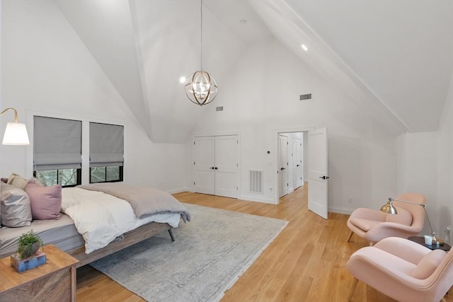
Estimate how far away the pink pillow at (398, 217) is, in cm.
295.5
